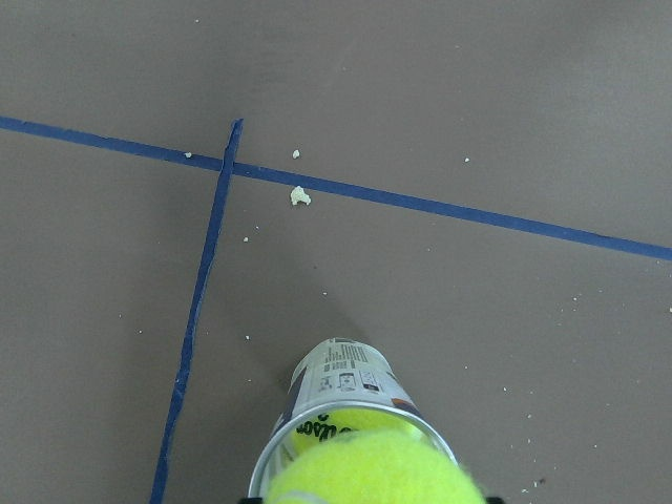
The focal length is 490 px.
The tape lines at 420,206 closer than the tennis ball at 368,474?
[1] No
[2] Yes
[1]
